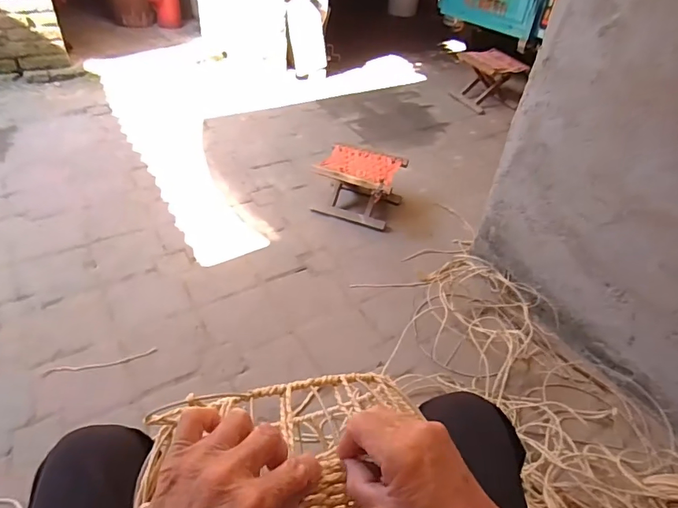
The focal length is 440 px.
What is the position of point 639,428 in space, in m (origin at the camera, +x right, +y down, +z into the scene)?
(0.773, 0.450, 1.146)

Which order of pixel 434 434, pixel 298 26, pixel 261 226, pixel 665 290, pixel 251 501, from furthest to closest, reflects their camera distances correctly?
pixel 298 26
pixel 261 226
pixel 665 290
pixel 434 434
pixel 251 501

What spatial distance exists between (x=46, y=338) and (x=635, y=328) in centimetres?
149.0

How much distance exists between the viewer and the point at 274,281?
1381mm

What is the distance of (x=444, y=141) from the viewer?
7.460 ft

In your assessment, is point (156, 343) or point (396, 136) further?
point (396, 136)

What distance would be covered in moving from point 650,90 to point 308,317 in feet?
3.129

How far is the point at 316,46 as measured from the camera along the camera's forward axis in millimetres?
2690

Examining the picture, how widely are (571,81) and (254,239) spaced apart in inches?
40.26

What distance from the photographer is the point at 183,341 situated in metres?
1.163

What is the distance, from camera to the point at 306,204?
168.9cm

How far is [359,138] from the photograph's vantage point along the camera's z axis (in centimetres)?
219.2

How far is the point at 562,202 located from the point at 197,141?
1.586 metres

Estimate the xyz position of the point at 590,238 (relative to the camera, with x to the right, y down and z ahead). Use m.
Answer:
(0.627, -0.040, 1.112)

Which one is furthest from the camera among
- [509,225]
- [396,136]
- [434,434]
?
[396,136]

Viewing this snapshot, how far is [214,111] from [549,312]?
6.117 ft

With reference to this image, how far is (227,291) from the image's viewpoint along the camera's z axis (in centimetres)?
132.3

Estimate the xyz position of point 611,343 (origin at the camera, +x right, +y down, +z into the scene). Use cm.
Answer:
(71.6, 23.6, 116.9)

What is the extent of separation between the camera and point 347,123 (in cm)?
234.7

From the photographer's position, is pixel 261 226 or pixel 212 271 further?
pixel 261 226

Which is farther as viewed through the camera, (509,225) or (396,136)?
(396,136)

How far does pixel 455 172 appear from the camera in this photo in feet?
6.585

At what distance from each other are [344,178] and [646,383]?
1.035 metres
